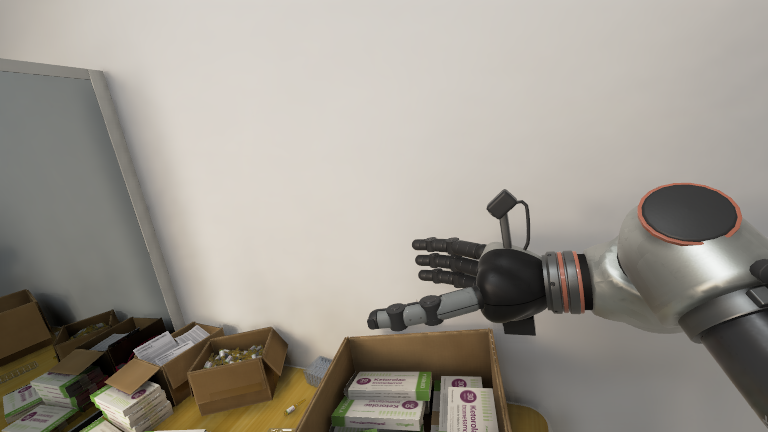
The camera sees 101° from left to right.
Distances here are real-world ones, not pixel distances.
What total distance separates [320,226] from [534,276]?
505mm

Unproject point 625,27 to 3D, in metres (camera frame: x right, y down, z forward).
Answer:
(0.330, -0.258, 0.436)

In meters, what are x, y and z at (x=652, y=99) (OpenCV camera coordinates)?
(0.375, -0.163, 0.445)

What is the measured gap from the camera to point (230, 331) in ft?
3.058

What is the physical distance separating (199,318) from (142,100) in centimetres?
63.0

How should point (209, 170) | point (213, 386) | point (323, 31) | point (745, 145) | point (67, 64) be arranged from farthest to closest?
point (67, 64) → point (209, 170) → point (213, 386) → point (323, 31) → point (745, 145)

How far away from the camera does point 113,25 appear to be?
0.781 metres

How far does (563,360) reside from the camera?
59.1 cm

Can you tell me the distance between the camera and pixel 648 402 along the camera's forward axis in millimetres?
555

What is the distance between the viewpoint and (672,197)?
21.3cm

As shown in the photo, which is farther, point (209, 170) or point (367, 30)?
point (209, 170)

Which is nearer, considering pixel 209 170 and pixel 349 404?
pixel 349 404

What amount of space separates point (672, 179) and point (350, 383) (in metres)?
0.627

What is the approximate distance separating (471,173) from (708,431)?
0.583 meters

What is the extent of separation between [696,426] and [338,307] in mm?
685

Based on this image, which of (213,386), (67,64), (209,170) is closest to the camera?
(213,386)

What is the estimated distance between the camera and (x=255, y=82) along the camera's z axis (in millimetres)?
675

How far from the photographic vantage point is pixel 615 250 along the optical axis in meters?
0.273

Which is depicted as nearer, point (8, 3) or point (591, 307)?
point (591, 307)

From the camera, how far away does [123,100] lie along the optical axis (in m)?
0.839

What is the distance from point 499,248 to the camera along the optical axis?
32.2 centimetres

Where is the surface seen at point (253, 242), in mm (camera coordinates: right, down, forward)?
(-329, 67, 802)

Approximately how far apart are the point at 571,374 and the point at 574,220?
0.298 metres
